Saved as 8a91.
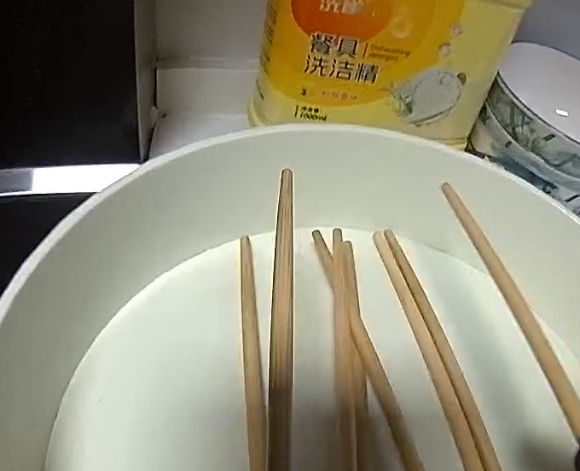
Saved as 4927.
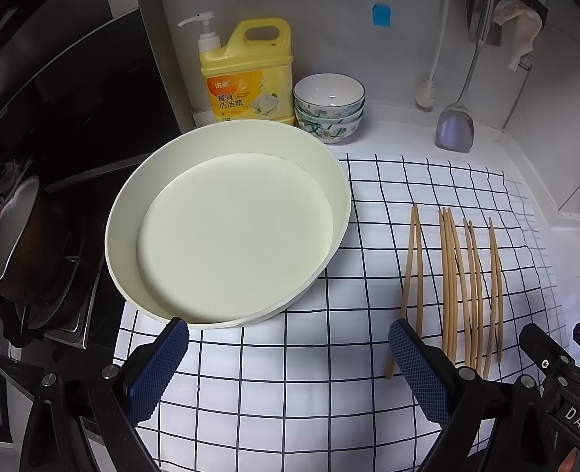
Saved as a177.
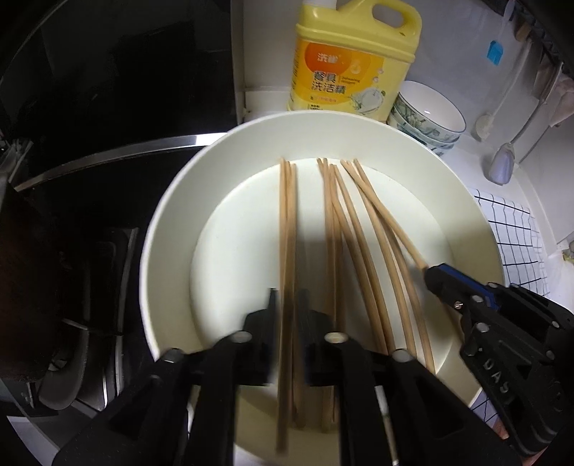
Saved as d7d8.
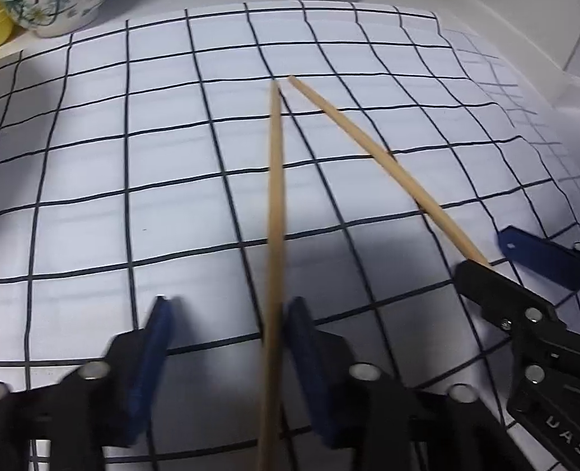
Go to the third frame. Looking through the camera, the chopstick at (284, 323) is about 0.15 m away.
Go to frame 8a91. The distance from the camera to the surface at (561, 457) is 0.20 m.
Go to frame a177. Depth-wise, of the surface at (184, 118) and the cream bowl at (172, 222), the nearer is the cream bowl at (172, 222).
